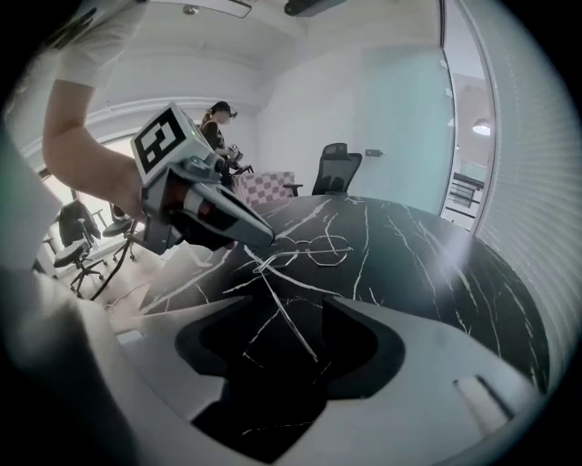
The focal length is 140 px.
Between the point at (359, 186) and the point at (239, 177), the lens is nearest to the point at (239, 177).
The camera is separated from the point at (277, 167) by 8ft.
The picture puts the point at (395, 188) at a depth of 4ft.
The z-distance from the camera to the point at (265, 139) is 8ft.
